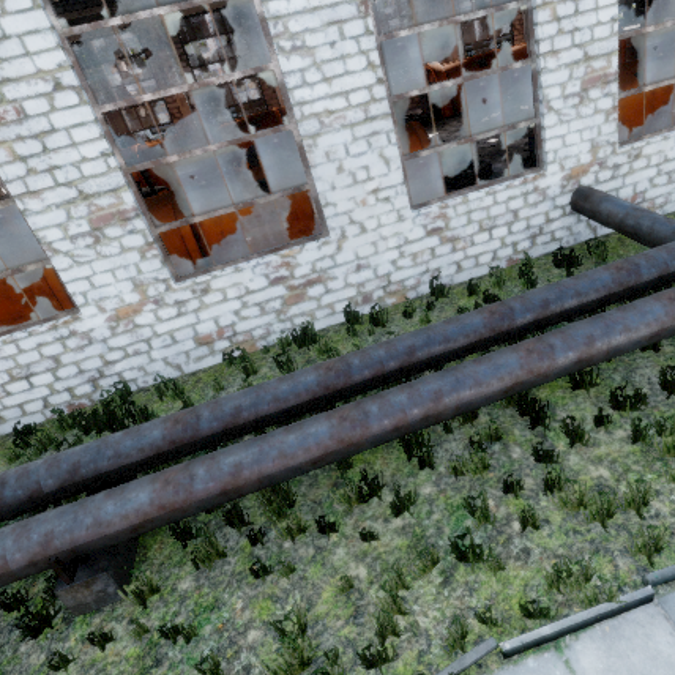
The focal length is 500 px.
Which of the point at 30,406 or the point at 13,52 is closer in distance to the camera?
the point at 13,52

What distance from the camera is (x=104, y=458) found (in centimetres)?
678

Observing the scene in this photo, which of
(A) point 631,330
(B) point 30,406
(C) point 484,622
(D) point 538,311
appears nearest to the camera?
(C) point 484,622

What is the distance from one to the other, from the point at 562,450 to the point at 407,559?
7.63 ft

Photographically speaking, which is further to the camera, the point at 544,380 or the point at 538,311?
the point at 538,311

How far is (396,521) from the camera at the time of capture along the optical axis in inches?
244

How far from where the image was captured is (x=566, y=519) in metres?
5.53

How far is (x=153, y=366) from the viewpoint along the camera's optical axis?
10.1 meters

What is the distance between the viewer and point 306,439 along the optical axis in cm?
593

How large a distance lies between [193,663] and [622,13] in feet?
202

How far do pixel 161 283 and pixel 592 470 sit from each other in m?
7.41

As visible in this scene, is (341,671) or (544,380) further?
(544,380)

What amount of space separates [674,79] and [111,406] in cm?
1247

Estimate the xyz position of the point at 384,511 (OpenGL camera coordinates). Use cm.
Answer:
(61, -208, -635)

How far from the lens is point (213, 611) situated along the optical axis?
19.7 ft

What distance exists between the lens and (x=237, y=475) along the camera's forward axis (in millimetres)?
5903

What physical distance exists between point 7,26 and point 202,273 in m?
4.43

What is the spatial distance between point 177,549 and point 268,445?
2046mm

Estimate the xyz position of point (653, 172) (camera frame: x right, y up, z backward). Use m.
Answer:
(6.72, 3.49, -9.74)

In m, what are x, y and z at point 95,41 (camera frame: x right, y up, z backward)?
(-18.07, 22.46, -38.12)

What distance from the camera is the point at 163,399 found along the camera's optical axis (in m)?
9.67

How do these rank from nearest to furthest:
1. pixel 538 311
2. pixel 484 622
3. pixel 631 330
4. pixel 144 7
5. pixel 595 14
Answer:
1. pixel 484 622
2. pixel 631 330
3. pixel 538 311
4. pixel 595 14
5. pixel 144 7

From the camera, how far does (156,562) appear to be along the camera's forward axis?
6.79 metres
